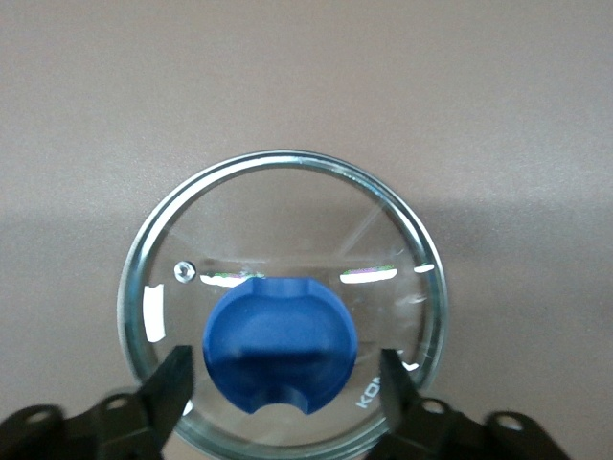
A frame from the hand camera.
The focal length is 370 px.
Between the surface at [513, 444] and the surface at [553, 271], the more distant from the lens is the surface at [553, 271].
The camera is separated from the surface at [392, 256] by 20.5 cm.
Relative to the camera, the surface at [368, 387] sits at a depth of 20.9 cm.
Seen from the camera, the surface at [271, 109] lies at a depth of 20.0 cm.
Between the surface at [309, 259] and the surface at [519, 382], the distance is 14.0 cm.
